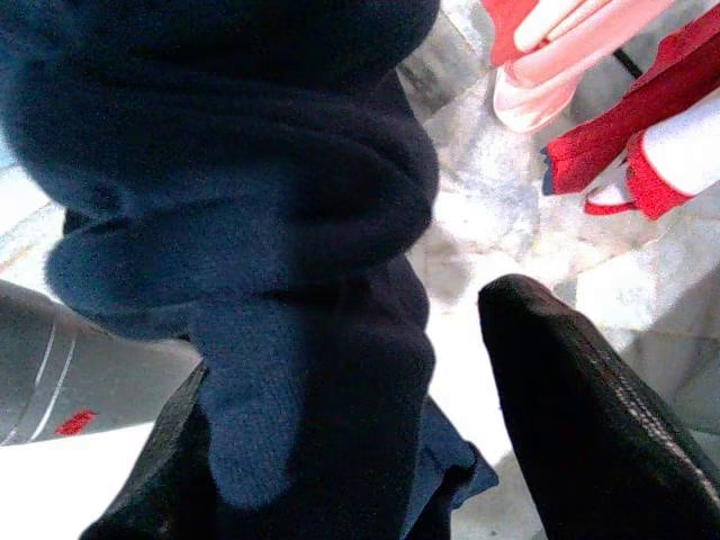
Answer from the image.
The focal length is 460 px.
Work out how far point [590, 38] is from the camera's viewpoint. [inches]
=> About 16 inches from the camera.
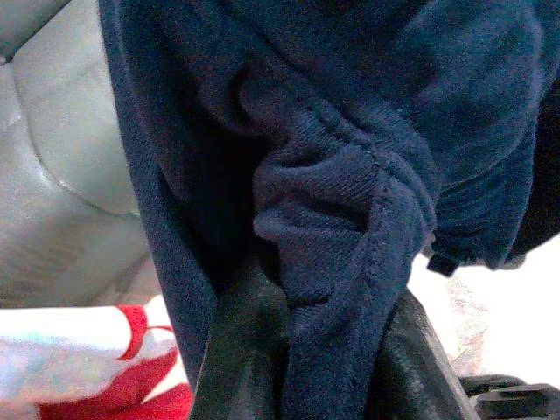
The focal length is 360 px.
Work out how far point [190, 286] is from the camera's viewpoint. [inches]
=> About 3 inches from the camera.
